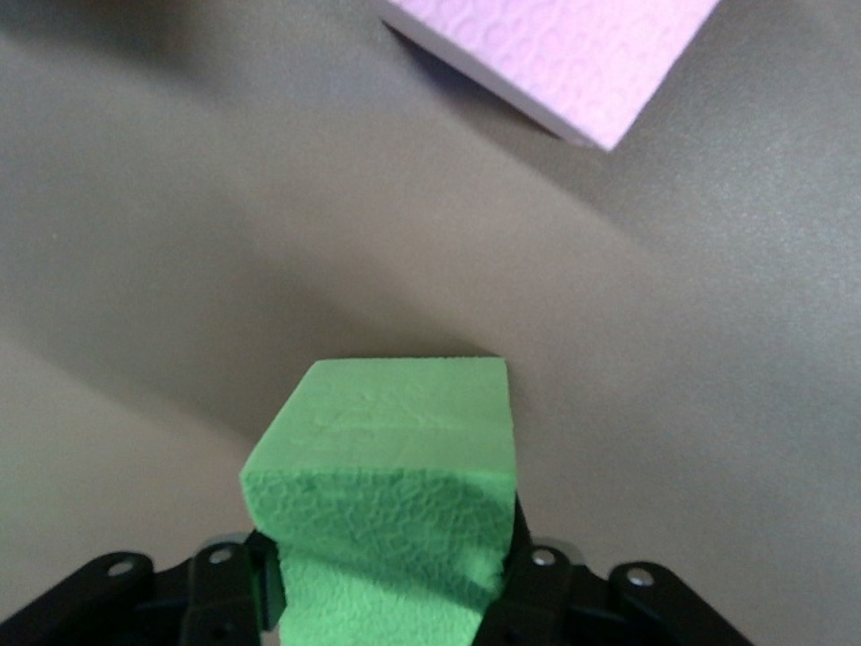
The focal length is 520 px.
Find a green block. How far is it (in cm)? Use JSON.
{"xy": [381, 481], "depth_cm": 10.8}
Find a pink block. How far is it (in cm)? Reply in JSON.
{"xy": [581, 63], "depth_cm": 7.6}
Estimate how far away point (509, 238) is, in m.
0.148
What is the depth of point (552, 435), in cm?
16.9
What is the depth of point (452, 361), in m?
0.159
